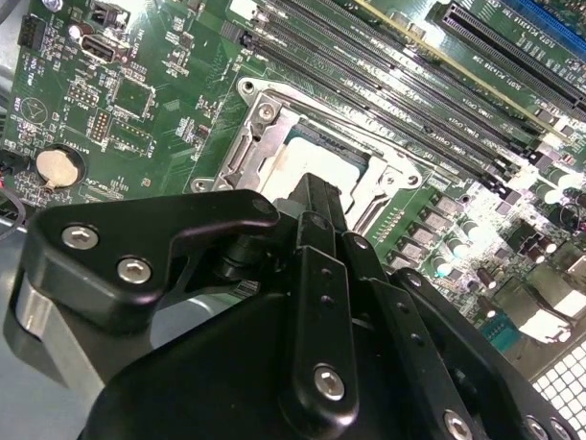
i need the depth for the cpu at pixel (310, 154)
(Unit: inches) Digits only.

7.2

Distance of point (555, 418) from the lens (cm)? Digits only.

8.3

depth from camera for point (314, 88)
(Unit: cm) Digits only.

17.4

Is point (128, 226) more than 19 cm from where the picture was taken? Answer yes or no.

No.

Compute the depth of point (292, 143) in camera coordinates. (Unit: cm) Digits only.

18.0

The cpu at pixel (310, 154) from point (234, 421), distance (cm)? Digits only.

14.1

